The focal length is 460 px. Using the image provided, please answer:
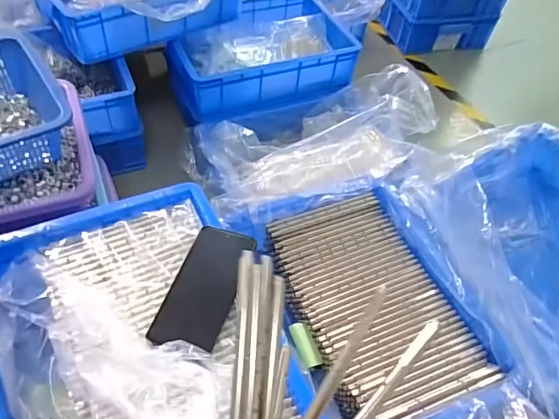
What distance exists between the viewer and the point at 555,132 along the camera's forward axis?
31.79 inches

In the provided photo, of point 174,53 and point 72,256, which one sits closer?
point 72,256

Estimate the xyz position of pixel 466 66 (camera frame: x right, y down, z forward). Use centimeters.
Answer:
(60.9, -46.5, 156.0)

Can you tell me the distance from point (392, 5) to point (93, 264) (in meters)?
1.326

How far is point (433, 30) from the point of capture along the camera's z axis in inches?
56.77

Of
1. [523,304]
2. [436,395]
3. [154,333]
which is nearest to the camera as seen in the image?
[154,333]

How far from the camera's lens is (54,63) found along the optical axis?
987 millimetres

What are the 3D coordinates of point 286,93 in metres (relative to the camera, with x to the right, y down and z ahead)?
(0.016, -0.269, 1.090)

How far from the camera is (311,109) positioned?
1.126m

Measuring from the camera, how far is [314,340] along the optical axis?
0.663 metres

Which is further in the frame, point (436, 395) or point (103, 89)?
point (103, 89)

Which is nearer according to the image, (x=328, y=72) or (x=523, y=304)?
(x=523, y=304)

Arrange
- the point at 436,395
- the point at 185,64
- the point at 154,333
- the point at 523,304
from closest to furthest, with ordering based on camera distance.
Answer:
1. the point at 154,333
2. the point at 436,395
3. the point at 523,304
4. the point at 185,64

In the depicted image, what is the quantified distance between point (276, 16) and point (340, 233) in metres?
0.731

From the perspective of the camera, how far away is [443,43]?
1495 millimetres

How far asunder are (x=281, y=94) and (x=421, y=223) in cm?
50.4

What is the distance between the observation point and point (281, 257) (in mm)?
734

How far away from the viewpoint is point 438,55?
1576 mm

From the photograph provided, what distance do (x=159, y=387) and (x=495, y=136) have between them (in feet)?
2.392

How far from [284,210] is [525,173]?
454 millimetres

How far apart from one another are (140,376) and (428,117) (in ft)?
2.289

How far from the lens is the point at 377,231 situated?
78.5 centimetres

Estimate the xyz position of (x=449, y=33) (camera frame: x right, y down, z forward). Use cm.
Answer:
(51.8, -53.7, 146.5)
